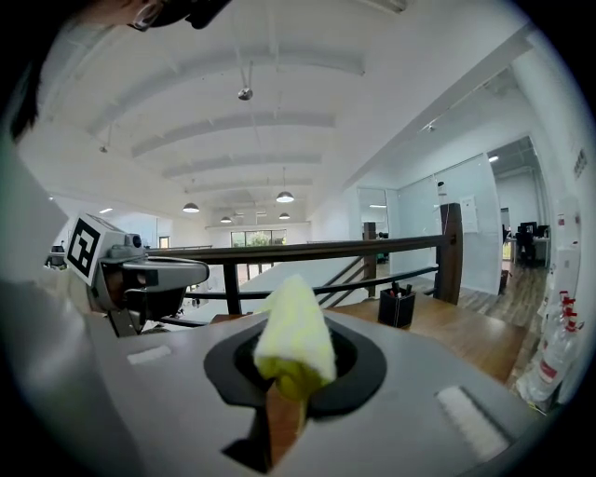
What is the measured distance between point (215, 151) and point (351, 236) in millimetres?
4546

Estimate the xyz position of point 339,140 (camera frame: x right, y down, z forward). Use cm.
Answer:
(94.1, -223.3, 274.5)

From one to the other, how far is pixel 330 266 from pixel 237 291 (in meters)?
1.94

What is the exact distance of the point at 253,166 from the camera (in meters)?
4.48

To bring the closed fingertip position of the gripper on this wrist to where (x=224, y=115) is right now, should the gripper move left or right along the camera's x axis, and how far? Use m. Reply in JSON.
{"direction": "left", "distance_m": 1.625}

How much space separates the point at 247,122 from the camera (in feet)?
8.68

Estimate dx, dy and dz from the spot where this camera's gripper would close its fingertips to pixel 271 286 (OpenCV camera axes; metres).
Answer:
(-0.423, 0.724, 2.110)

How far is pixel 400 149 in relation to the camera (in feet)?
9.44

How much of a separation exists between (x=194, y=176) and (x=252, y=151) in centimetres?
266.6

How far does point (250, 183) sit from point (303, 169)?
2337mm

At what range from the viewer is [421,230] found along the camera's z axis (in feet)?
9.52

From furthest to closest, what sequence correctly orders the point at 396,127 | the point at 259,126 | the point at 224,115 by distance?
1. the point at 259,126
2. the point at 224,115
3. the point at 396,127

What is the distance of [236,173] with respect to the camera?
478.2cm

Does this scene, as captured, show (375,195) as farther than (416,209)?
Yes

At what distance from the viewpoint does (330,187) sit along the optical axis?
3.77 m

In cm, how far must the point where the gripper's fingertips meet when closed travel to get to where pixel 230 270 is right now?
66.7

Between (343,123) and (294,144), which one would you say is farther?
(294,144)

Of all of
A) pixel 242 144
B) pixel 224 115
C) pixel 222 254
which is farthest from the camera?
pixel 242 144

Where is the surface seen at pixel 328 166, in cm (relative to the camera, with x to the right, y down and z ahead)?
(87.0, -207.7, 372.8)

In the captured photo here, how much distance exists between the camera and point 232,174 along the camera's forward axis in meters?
4.80

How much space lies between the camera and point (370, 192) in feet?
11.71

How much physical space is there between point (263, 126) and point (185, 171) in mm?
3415

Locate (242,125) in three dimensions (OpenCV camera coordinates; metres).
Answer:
(-1.313, -2.705, 2.698)

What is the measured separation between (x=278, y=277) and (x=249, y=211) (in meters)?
4.78

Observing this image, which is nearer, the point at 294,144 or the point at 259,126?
the point at 259,126

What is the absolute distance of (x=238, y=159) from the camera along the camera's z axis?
4.03m

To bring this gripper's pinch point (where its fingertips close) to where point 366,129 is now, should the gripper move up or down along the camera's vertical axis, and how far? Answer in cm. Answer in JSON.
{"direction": "up", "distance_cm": 175.6}
